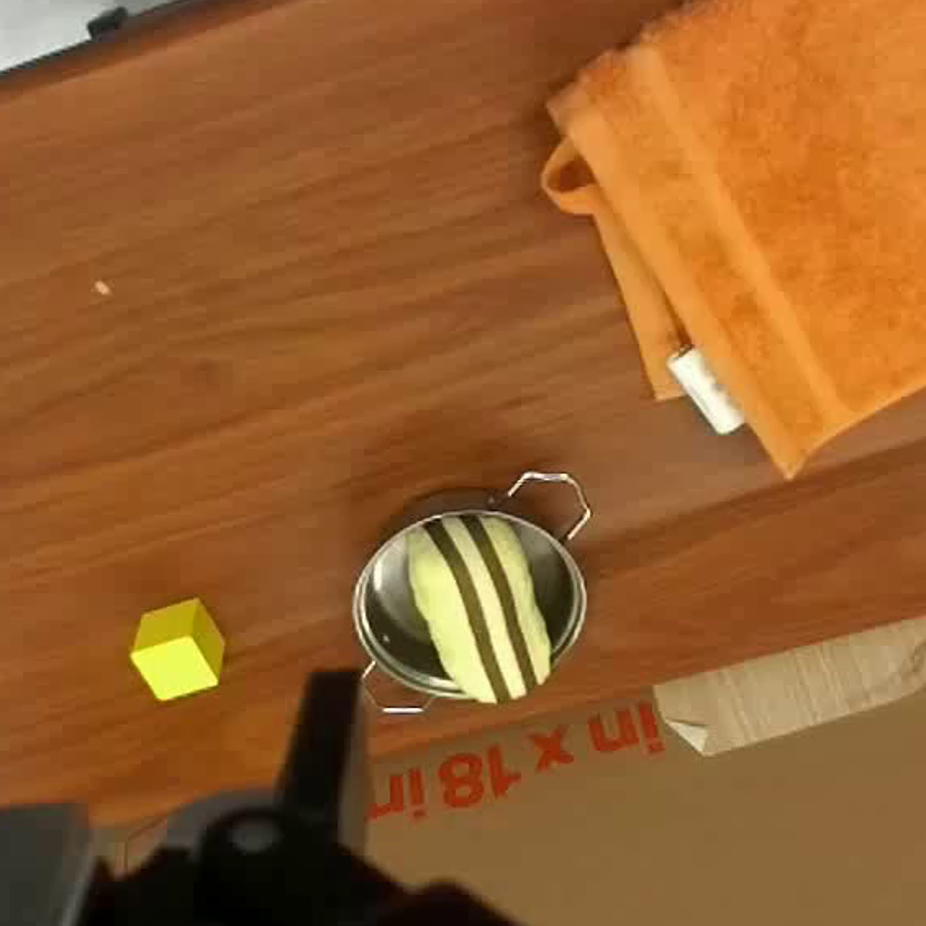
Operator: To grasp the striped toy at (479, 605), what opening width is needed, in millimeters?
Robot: 45
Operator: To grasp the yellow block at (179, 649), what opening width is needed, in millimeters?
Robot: 41
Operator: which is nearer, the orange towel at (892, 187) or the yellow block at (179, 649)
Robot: orange towel
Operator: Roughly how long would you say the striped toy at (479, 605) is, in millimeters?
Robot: 84
